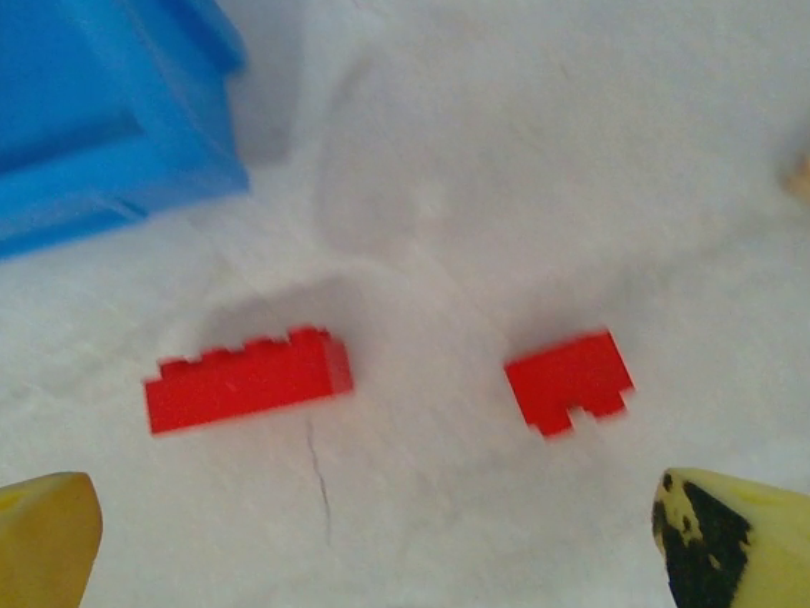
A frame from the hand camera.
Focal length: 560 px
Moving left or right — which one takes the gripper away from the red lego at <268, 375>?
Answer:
Right.
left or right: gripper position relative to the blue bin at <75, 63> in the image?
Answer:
Right.
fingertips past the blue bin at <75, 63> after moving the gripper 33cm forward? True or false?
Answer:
True.
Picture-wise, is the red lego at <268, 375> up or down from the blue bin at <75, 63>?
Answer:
Down.
